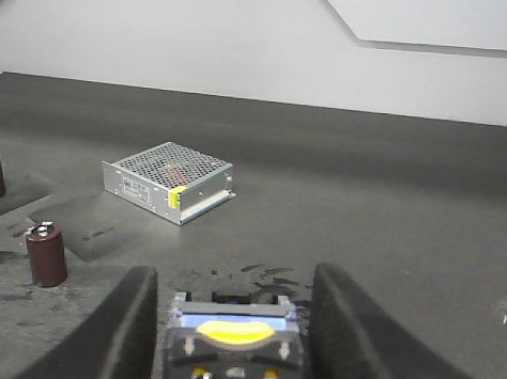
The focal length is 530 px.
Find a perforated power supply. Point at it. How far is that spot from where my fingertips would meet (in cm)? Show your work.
Where the fingertips would meet: at (233, 305), depth ≈ 12.0 cm
Perforated power supply: at (177, 182), depth ≈ 59.0 cm
Forward = object depth - fingertip depth = 59.0 - 12.0 = 47.0 cm
Right of the fingertips ≈ -6.3 cm
Down from the fingertips ≈ -2.1 cm
Distance = √(forward² + right² + down²) = √(47.0² + (-6.3)² + (-2.1)²) = 47.5 cm
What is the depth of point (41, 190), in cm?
64.0
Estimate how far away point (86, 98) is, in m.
0.97
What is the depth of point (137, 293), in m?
0.10
